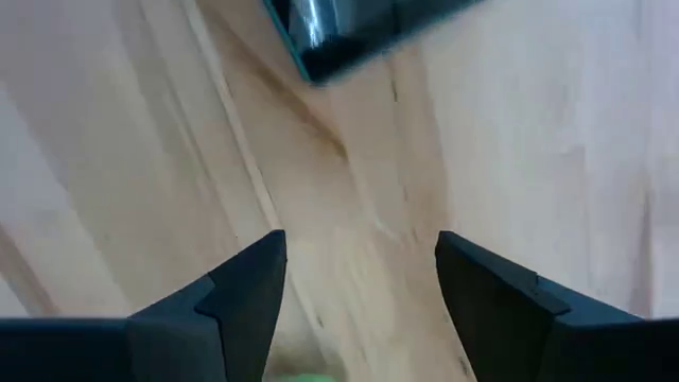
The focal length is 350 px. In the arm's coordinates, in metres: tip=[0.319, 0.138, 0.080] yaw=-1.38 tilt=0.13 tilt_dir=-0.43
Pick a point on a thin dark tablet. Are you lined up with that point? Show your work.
Thin dark tablet: at (335, 31)
Spot straight below the gripper: (345, 184)
Error right in the picture ~ -0.005 m
Error up in the picture ~ 0.078 m
Picture right, in the arm's axes = (cos(yaw), sin(yaw)) = (cos(-1.38), sin(-1.38)) = (0.190, -0.982)
Picture up, in the arm's axes = (-sin(yaw), cos(yaw)) = (0.982, 0.190)
Move = error right * picture right + error up * picture up = -0.005 * (0.190, -0.982) + 0.078 * (0.982, 0.190) = (0.076, 0.020) m
New position = tip + move = (0.319, 0.138) + (0.076, 0.020) = (0.395, 0.158) m
Distance to move = sqrt(0.076**2 + 0.020**2) = 0.079 m
Lined up (within 0.02 m)? 0.079 >= 0.02, so no
